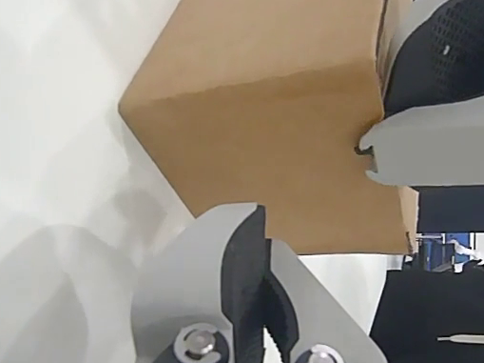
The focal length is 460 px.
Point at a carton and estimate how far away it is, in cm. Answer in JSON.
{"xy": [275, 102], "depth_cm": 13.4}
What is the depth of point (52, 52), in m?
0.13
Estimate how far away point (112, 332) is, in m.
0.15
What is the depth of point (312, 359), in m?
0.09
